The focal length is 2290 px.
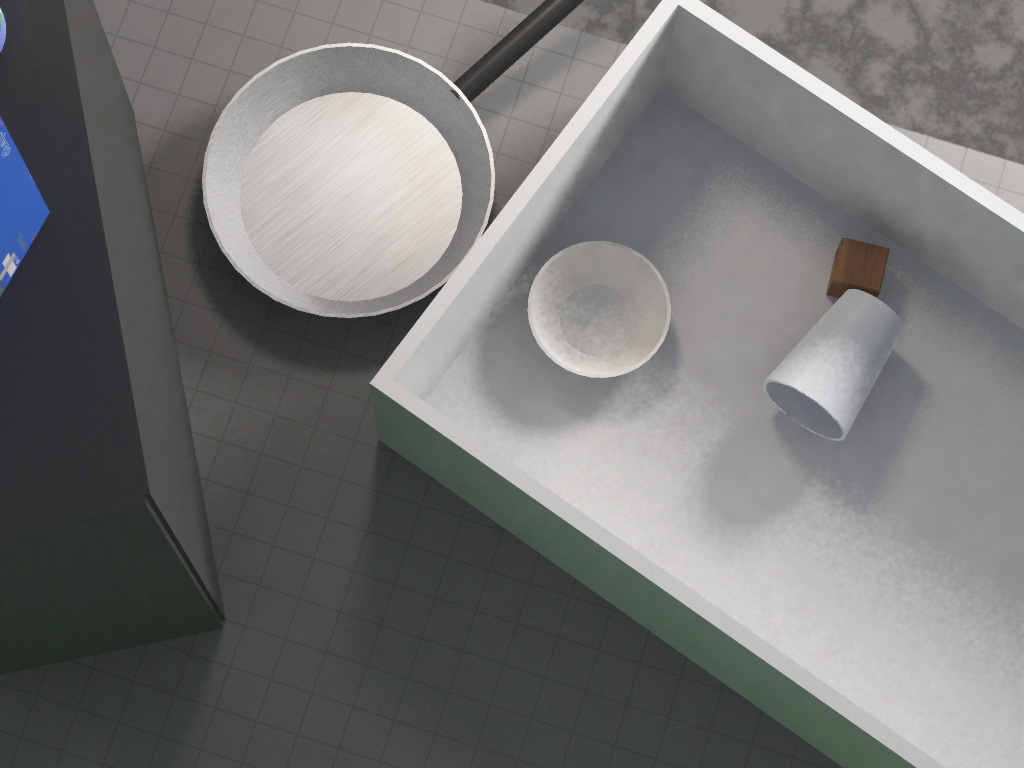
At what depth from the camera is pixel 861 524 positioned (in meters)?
1.854

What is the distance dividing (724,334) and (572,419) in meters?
0.146

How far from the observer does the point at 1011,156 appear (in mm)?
2707

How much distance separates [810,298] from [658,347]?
0.477 feet

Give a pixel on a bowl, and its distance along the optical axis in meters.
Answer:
[599,309], 1.894 meters

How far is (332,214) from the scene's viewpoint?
75.39 inches

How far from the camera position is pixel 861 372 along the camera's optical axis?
5.967ft

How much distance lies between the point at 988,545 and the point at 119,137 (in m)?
0.760

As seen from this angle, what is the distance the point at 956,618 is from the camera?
183.5 centimetres

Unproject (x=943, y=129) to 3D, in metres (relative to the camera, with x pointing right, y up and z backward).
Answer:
(0.510, 0.301, -2.715)

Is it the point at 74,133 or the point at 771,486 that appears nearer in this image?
the point at 74,133

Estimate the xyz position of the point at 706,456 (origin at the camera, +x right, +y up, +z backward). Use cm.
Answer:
(15.8, -5.9, -186.7)

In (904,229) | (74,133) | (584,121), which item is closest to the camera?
(74,133)

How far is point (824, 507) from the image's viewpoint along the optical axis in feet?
6.094

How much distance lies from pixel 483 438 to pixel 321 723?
0.865 ft

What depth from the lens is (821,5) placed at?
9.037 ft

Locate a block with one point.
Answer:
(857, 268)

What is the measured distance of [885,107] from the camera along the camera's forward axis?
2721 mm

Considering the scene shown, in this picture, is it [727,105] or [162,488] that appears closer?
[162,488]
